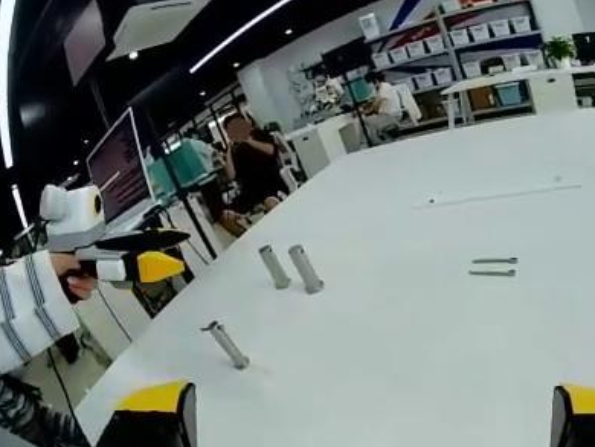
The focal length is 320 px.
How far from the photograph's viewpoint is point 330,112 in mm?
4470

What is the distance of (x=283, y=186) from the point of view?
2630 millimetres

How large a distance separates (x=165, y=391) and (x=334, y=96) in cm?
460.4

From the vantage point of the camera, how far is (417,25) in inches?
164.13

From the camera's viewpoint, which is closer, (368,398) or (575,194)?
(368,398)

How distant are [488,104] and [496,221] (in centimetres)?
474.2

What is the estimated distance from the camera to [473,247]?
34.5cm

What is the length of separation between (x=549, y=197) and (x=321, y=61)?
5.779m

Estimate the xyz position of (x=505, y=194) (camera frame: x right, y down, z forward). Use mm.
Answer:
(317, -50, 423)

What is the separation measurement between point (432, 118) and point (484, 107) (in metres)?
0.865

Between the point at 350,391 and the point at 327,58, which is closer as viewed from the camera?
the point at 350,391

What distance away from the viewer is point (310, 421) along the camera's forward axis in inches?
9.14

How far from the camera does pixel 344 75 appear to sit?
3580mm

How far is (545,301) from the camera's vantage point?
0.218 meters

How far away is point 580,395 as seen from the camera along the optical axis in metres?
0.076

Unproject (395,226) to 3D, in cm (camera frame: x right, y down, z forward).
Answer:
(15.3, 0.4, 48.7)

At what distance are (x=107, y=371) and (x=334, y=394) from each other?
465 millimetres

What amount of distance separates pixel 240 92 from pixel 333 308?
6.558 metres

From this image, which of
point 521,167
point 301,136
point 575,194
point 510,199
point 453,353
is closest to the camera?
point 453,353

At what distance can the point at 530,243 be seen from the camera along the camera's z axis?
29.7cm

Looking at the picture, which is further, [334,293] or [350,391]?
[334,293]

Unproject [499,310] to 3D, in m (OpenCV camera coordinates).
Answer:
(0.179, 0.077, 0.241)

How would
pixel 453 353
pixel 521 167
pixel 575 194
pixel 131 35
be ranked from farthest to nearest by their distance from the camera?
1. pixel 131 35
2. pixel 521 167
3. pixel 575 194
4. pixel 453 353
